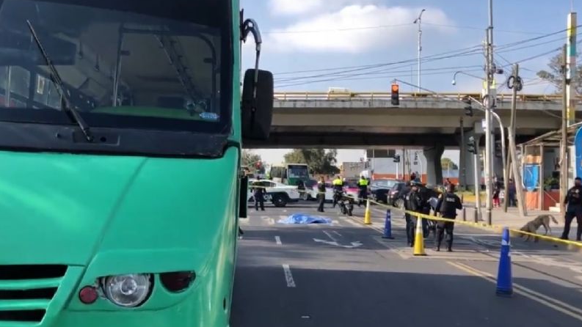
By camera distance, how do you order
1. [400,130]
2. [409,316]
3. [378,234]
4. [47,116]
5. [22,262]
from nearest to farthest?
1. [22,262]
2. [47,116]
3. [409,316]
4. [378,234]
5. [400,130]

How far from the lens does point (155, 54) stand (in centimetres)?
414

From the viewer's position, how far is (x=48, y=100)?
12.1 ft

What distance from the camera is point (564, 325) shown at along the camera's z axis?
8.07m

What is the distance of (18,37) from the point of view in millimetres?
3915

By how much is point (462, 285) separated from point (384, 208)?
92.7 ft

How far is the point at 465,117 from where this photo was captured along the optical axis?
164 ft

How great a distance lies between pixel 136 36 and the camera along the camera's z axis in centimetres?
420

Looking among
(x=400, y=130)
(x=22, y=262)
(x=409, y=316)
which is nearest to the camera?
(x=22, y=262)

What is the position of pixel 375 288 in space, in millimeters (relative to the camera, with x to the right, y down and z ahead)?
(1314, 1950, 10352)

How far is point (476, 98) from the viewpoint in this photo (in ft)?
160

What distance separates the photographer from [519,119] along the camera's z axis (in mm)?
50844

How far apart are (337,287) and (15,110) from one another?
7.41m

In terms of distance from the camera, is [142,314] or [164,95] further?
[164,95]

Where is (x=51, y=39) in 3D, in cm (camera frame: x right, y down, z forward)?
(-146, -76, 400)

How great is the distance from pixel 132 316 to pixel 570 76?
32590mm

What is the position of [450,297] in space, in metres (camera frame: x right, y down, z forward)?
(2.33, 1.96, 9.75)

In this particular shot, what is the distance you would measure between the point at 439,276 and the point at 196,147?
906 centimetres

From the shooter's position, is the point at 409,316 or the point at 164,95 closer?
the point at 164,95

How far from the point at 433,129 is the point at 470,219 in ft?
77.8

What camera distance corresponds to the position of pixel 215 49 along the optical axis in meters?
4.27

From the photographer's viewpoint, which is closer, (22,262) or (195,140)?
(22,262)

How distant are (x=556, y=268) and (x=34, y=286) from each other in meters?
12.7
